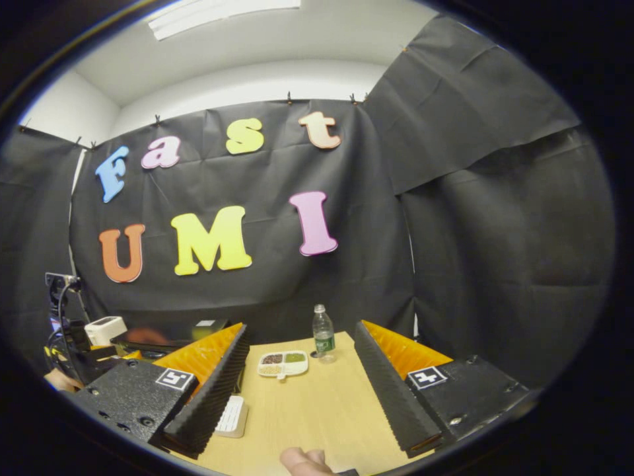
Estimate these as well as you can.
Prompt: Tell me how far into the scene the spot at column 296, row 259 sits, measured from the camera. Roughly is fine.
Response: The camera is separated from the spot at column 296, row 259 by 90cm.

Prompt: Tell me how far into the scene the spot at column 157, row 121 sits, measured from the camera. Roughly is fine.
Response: The camera is separated from the spot at column 157, row 121 by 78cm.

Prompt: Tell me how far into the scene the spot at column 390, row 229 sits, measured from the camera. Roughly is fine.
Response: The camera is separated from the spot at column 390, row 229 by 97cm.

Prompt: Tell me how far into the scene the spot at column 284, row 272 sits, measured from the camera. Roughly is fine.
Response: The camera is separated from the spot at column 284, row 272 by 88cm.

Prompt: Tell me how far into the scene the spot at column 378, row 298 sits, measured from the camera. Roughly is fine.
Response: The camera is separated from the spot at column 378, row 298 by 94cm.

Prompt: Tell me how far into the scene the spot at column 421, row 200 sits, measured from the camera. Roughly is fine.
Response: The camera is separated from the spot at column 421, row 200 by 83cm.

